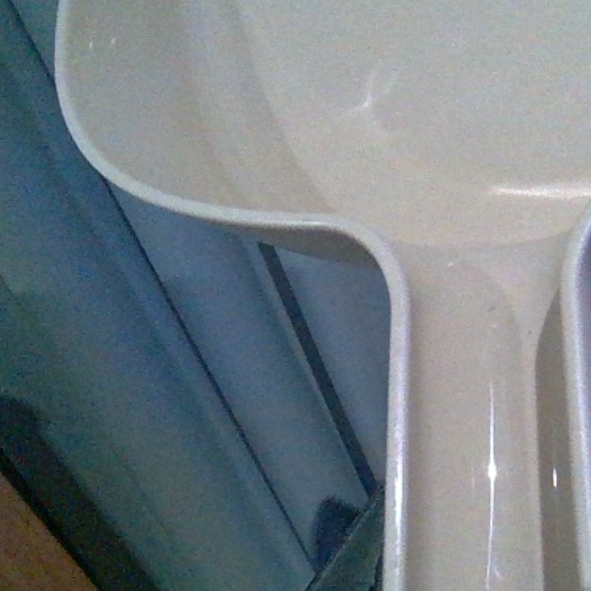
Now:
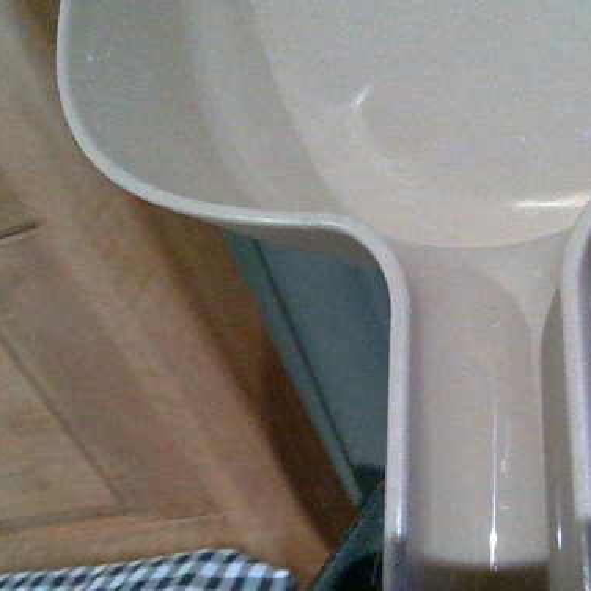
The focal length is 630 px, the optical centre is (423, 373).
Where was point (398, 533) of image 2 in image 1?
moved
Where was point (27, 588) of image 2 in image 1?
out of view
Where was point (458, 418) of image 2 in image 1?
moved
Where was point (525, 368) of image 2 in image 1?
moved
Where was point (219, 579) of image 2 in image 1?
out of view
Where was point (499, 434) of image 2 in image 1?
moved
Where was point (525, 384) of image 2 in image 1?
moved
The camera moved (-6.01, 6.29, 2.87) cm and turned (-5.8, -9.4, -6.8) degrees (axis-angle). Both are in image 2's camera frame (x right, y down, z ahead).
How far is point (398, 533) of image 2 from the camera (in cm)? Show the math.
Same point in image 1: it moved, so can't triangulate
Depth ≈ 8.1 cm
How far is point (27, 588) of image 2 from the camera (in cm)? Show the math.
Same point in image 1: out of view, so can't triangulate
Depth ≈ 49.8 cm
